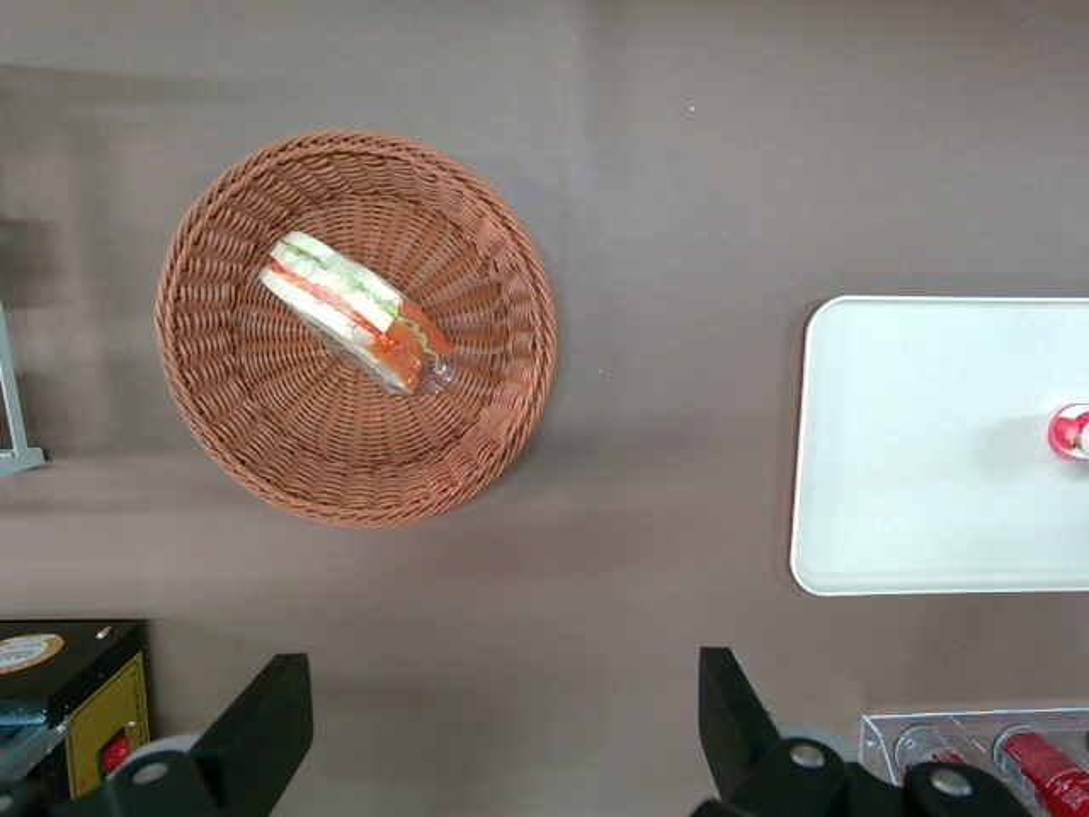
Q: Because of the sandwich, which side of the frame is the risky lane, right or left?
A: left
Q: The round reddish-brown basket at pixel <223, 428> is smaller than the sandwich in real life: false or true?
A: false
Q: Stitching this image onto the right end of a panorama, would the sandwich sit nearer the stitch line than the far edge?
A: yes
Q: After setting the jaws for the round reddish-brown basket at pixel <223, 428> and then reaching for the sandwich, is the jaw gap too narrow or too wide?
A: too wide
